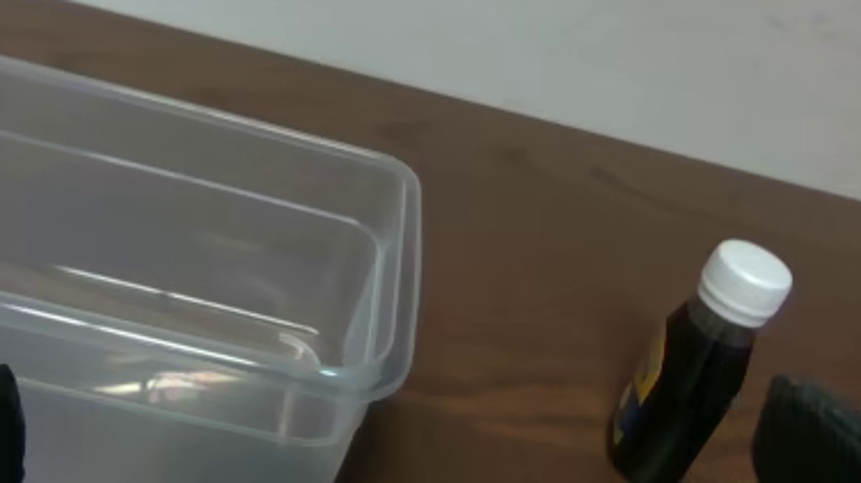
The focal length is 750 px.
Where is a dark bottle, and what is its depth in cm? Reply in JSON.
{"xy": [681, 390], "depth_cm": 29.6}
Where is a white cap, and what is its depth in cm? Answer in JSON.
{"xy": [747, 275], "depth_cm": 27.8}
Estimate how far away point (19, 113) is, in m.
0.302
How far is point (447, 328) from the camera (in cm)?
38.0
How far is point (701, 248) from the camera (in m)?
0.514
